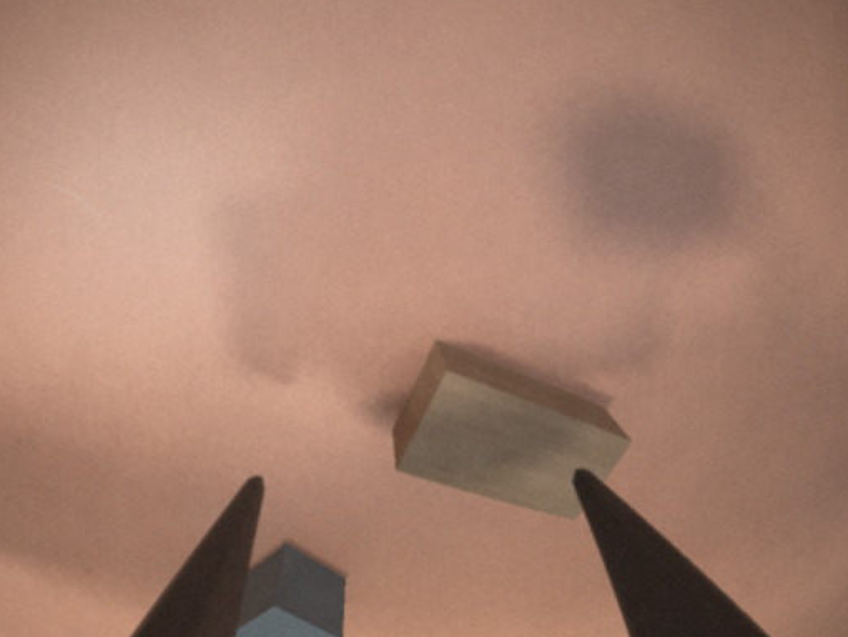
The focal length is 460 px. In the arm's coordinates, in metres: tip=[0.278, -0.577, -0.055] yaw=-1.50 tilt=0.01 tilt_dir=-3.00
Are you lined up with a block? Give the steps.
Block: at (502, 433)
Going straight down, the gripper lands at: (416, 436)
Gap right in the picture ≈ 0.020 m
Gap up in the picture ≈ 0.000 m
Picture right, in the arm's axes = (cos(yaw), sin(yaw)) = (cos(-1.50), sin(-1.50)) = (0.071, -0.997)
Picture up, in the arm's axes = (-sin(yaw), cos(yaw)) = (0.997, 0.071)
Move = gap right × picture right + gap up × picture up = 0.020 × (0.071, -0.997) + 0.000 × (0.997, 0.071) = (0.001, -0.020) m
New position = tip + move = (0.278, -0.577) + (0.001, -0.020) = (0.279, -0.597) m
Distance to move = √(0.001² + (-0.020)²) = 0.02002 m
Lined up (within 0.02 m)? 0.02002 ≥ 0.02, so no
